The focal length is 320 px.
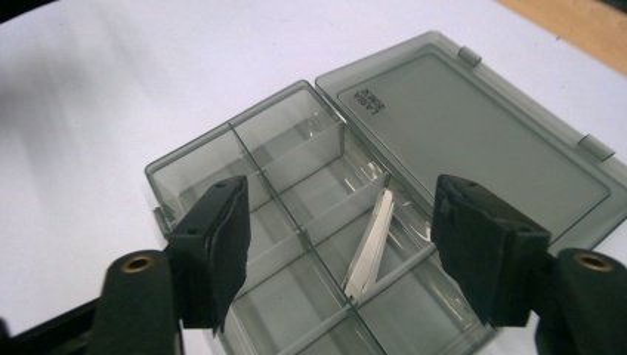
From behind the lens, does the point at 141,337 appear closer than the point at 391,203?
Yes

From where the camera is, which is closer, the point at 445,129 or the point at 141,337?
the point at 141,337

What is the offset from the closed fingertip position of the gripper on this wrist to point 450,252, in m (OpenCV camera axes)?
(0.029, 0.014, -0.024)

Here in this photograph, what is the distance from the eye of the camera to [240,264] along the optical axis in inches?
3.39

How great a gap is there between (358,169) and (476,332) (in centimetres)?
12.9

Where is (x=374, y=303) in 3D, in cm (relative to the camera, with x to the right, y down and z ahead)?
(3.9, 7.9, 20.0)

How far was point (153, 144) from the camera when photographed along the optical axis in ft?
0.908

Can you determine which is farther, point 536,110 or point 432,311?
point 536,110

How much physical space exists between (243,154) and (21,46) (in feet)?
1.023

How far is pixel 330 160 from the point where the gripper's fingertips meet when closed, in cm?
13.6

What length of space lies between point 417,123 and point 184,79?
0.221m

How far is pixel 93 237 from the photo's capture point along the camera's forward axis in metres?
0.240

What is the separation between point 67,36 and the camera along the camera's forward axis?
35.8 cm

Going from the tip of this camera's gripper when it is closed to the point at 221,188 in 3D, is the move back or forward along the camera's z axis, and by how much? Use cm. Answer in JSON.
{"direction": "back", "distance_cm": 2.2}

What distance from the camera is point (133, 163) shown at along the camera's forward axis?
269 millimetres

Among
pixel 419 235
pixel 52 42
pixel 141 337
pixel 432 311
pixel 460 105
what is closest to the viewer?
pixel 141 337

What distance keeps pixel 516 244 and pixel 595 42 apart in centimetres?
35.1

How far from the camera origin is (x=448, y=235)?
90 millimetres

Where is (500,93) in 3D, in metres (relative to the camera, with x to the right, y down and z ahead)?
(0.153, -0.068, 0.260)

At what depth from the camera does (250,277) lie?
0.194m

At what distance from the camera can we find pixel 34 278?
229mm

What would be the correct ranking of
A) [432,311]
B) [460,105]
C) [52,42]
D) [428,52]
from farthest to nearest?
1. [52,42]
2. [428,52]
3. [460,105]
4. [432,311]

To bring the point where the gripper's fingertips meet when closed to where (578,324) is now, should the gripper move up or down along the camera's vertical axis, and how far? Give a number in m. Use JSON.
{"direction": "down", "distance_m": 0.017}

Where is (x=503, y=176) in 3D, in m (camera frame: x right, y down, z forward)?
(0.136, 0.000, 0.228)

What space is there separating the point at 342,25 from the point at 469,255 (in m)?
0.300

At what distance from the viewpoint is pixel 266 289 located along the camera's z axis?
210 millimetres
